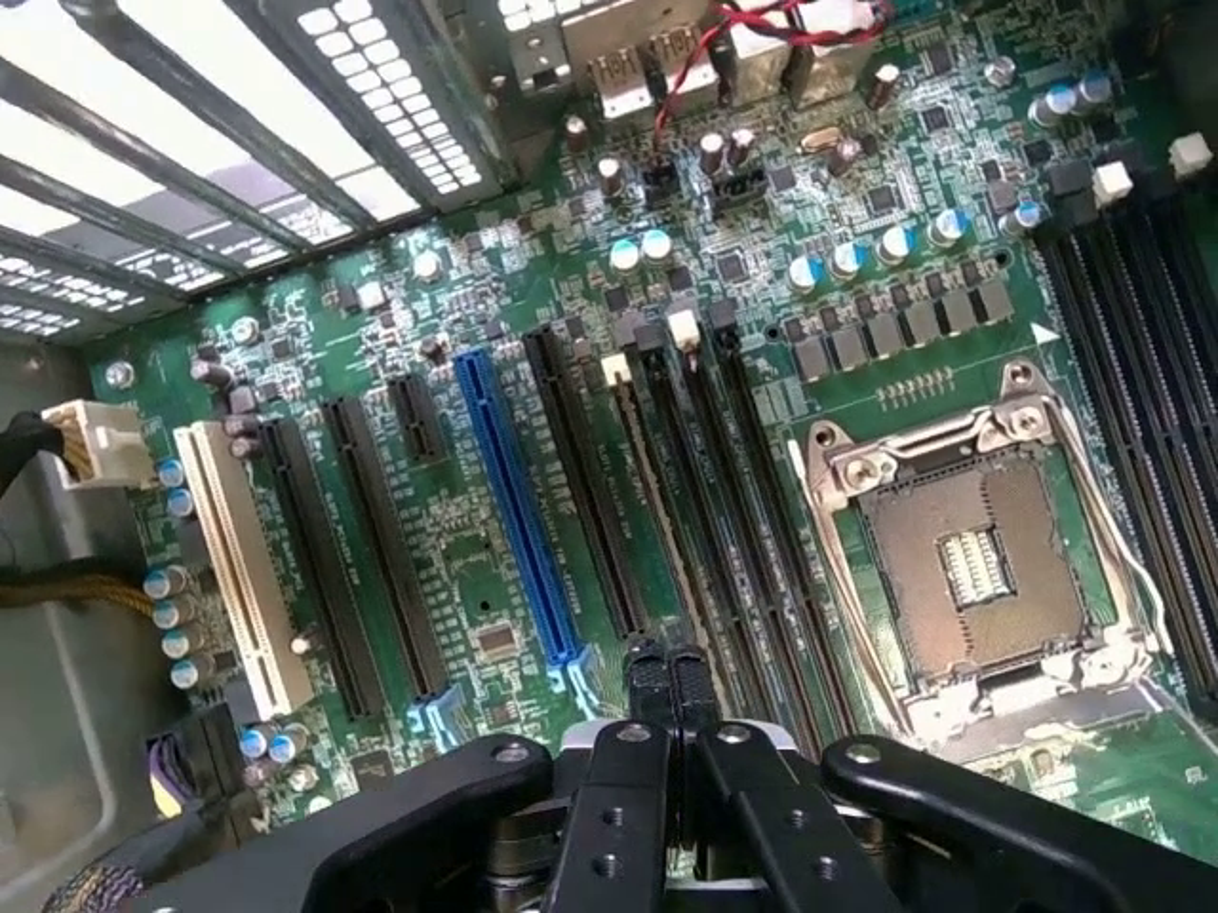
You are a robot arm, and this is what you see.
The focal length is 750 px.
Is the square CPU socket's pixel x-coordinate greater than half the image width?
Answer:
yes
Sorting detections by x descending, would the square CPU socket come before or after an object sitting exactly at the image centre?
Answer:
before
